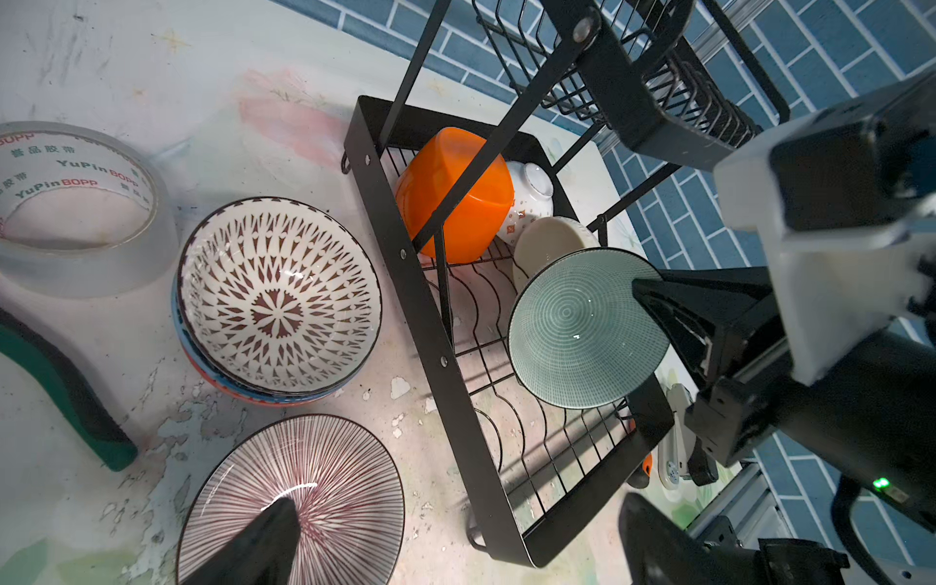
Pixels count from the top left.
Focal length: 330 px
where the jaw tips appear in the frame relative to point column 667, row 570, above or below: above
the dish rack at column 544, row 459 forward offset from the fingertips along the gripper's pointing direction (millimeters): 196
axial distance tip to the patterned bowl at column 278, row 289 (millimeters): 159
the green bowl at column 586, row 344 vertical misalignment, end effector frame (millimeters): 49 down
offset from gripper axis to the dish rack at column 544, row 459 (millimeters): 101 to the right and 203 down
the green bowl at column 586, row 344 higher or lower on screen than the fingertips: higher
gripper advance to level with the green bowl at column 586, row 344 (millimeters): 168
